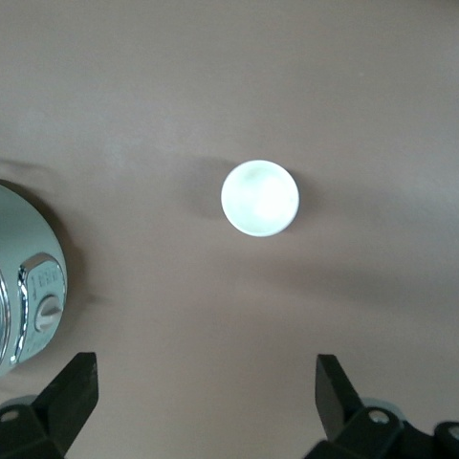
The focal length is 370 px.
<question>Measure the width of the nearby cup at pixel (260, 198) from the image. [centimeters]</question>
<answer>7.9 cm</answer>
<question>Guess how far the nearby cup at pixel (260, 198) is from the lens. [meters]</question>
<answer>0.391 m</answer>
